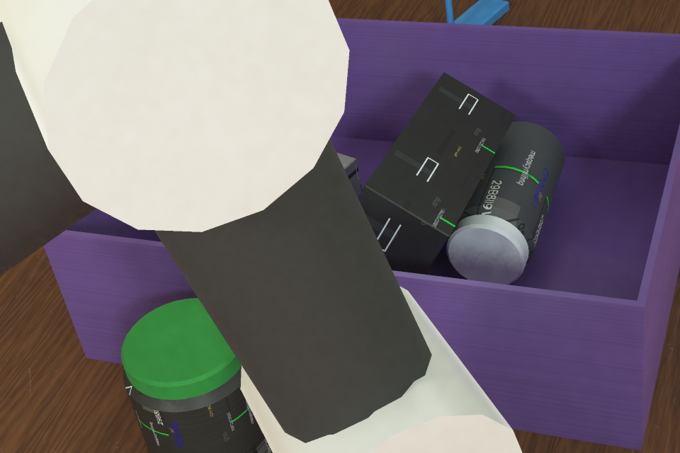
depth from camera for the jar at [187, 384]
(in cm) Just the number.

69.8

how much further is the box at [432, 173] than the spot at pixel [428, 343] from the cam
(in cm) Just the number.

24.0

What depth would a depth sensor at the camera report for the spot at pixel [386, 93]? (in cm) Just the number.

100.3

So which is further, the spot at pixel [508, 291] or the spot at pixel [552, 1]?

spot at pixel [552, 1]

